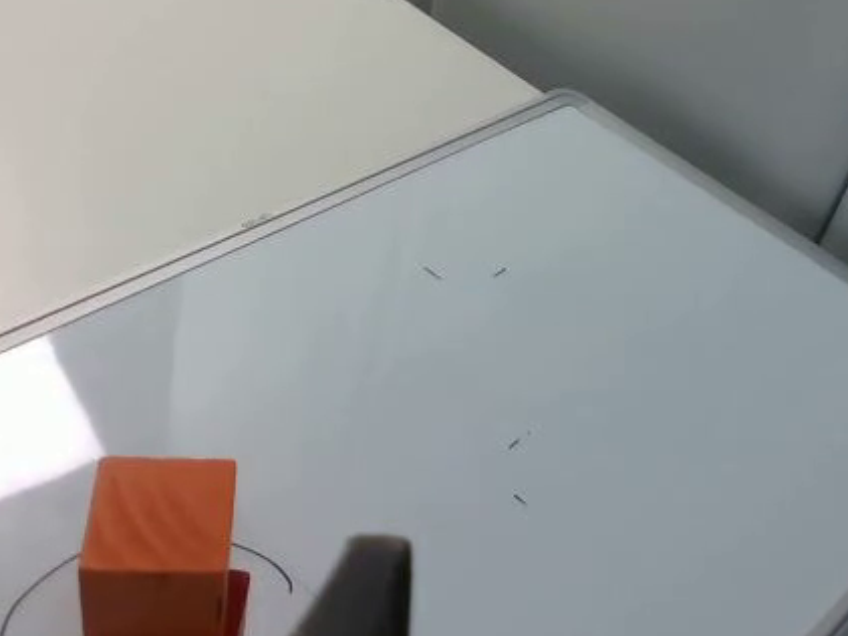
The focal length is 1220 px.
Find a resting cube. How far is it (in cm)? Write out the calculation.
Pixel: (156, 542)
Edge pixels: (83, 552), (228, 556)
Size in pixels = sqrt((228 - 83)**2 + (556 - 552)**2) = 145 px
True size ~ 4.8 cm
Depth = focal length * true size / size in pixels = 1220 * 4.8 / 145 = 40.4 cm
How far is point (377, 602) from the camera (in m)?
0.099
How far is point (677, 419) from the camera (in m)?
0.666
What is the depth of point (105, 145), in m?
0.764
